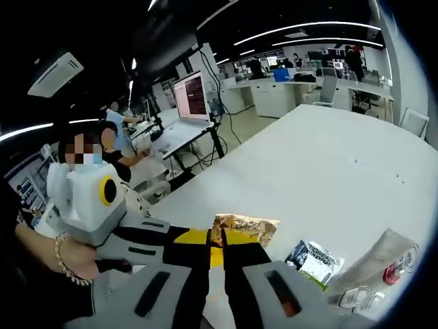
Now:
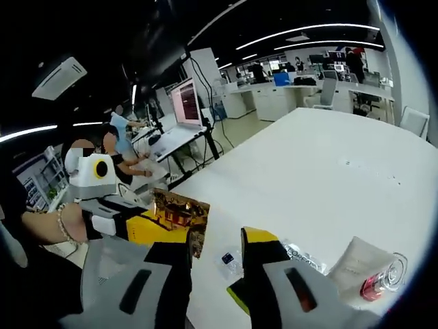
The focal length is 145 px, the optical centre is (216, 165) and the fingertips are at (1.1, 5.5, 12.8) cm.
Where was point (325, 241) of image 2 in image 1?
[341, 237]
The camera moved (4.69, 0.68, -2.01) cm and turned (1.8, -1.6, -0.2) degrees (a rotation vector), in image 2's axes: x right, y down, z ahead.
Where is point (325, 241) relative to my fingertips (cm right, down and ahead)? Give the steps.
Match in image 1: (341, 237)
Lens distortion: too large to triangulate
Depth ≈ 20.4 cm
Right of the camera ≈ 22.3 cm
Down from the camera ≈ 15.7 cm
From the fingertips = (right, down, depth) − fingertips = (22.3, 15.7, 20.4) − (1.1, 5.5, 12.8) = (21.2, 10.2, 7.6) cm
Would the fingertips close on that exact spot? no
